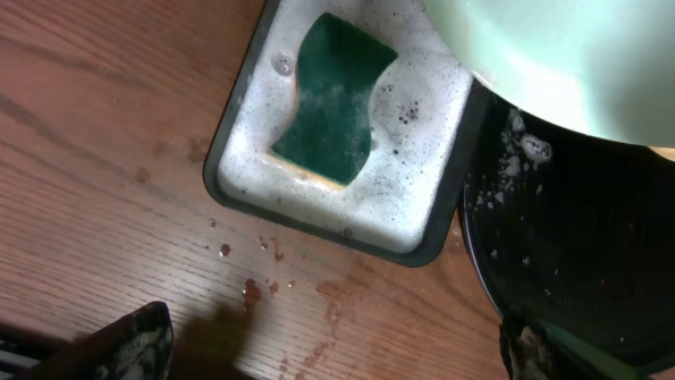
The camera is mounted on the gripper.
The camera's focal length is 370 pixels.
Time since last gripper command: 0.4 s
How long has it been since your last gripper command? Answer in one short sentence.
It has been 0.4 s since my last gripper command.
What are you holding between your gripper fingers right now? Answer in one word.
Nothing
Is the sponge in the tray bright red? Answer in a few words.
No, it's green.
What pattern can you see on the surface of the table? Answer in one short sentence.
The table has a wood grain pattern with thin dark lines.
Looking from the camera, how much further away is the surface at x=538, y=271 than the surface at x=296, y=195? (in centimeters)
around 4.8cm
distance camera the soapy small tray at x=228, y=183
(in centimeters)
around 28.2cm
